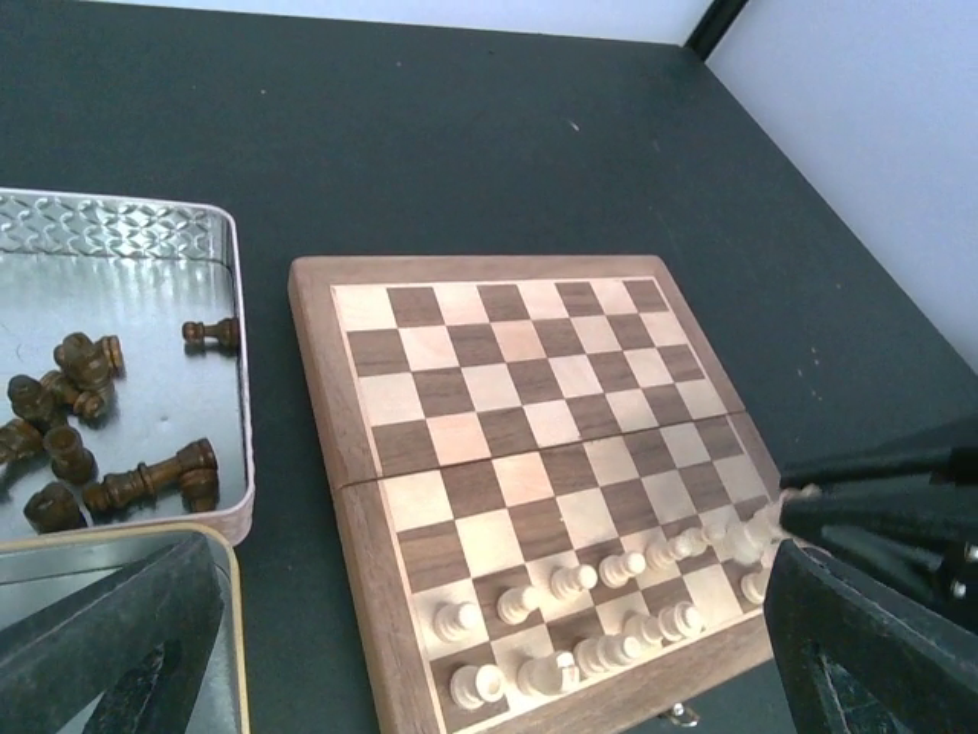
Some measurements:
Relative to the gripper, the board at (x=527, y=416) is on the right.
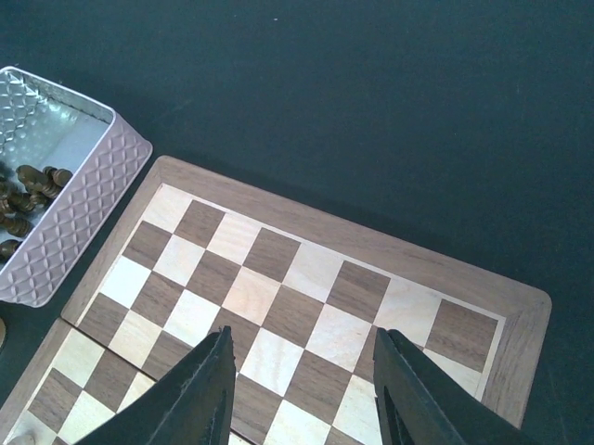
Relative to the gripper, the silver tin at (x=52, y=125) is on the left.
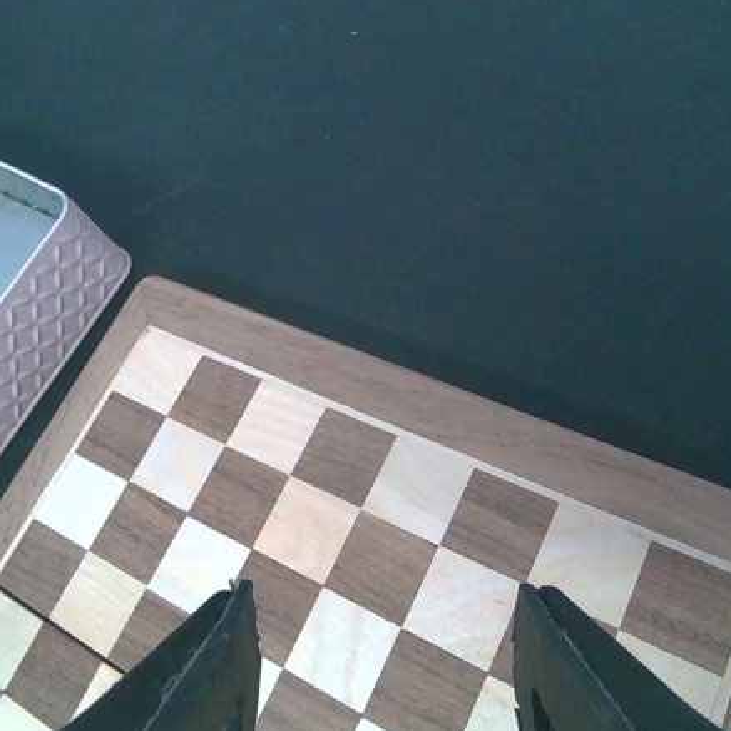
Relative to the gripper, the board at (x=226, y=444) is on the left.
